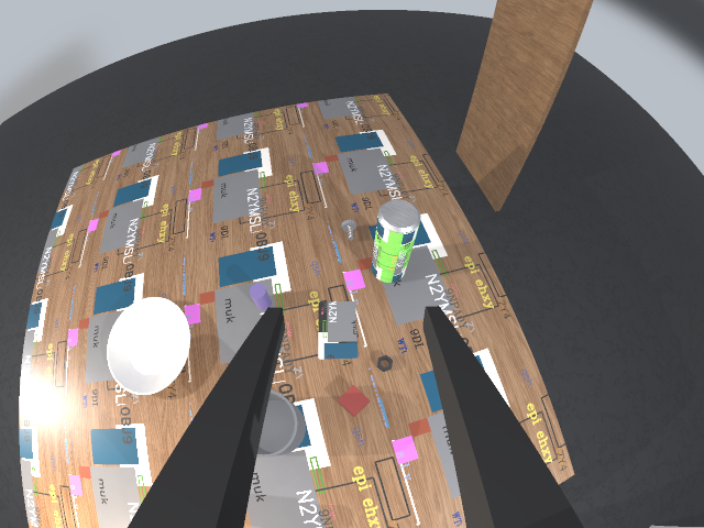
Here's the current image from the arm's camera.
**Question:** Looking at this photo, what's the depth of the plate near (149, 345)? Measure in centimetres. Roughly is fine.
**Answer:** 42 cm

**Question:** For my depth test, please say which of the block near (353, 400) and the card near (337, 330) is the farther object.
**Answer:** The card

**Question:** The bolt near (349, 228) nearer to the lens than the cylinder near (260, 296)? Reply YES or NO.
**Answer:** NO

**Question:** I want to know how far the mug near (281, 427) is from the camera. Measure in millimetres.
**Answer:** 378 mm

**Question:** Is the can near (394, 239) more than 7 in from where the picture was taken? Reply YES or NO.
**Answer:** YES

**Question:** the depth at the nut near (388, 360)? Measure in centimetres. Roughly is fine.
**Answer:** 42 cm

